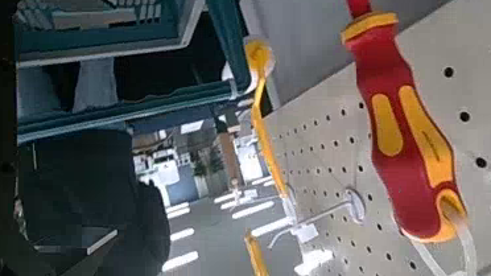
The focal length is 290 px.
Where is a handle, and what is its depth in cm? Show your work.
Pixel: (412, 149)
Edges: (358, 19), (445, 239)
Apparent size = √((445 - 358)² + (239 - 19)²) = 237 px
True size ≈ 9.7 cm
Depth = focal length · true size / apparent size = 290 · 9.7 / 237 = 11.9 cm
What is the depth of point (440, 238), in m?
0.113
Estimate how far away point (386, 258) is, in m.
0.276
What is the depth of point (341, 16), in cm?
30.8
